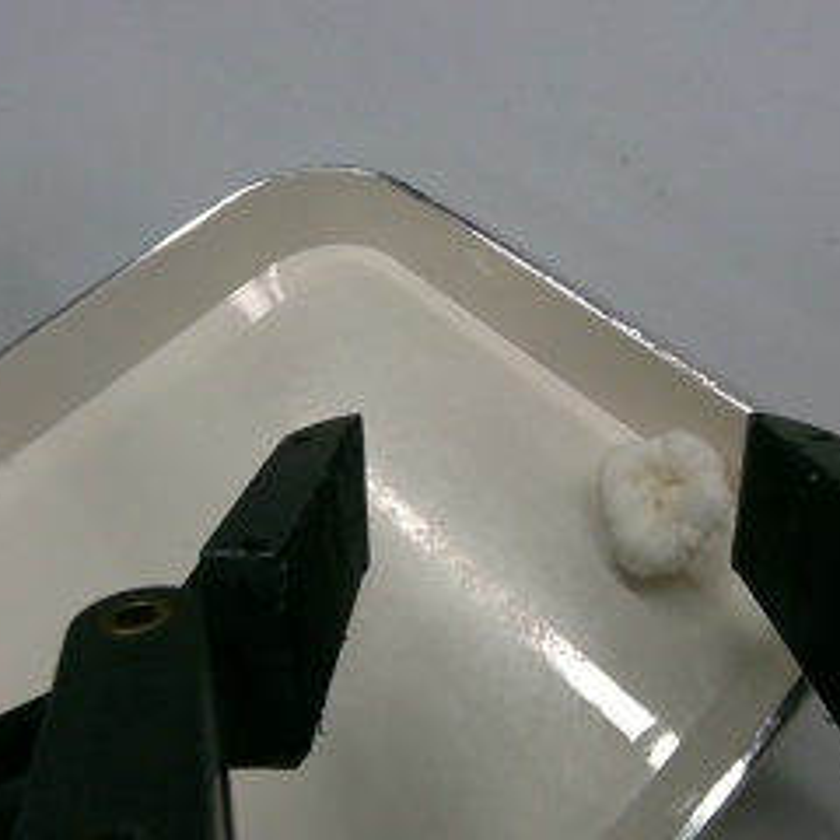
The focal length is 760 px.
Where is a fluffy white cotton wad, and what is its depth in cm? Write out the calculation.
Location: (663, 481)
Opposite edges: (650, 437), (685, 565)
Apparent size = √((685 - 650)² + (565 - 437)²) = 133 px
True size ≈ 2.1 cm
Distance from the camera = focal length × true size / apparent size = 760 × 2.1 / 133 = 12.0 cm
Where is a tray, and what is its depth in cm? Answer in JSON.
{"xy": [565, 698], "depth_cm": 11.8}
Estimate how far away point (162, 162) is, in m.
0.213
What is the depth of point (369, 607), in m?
0.131
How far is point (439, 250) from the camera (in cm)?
16.2
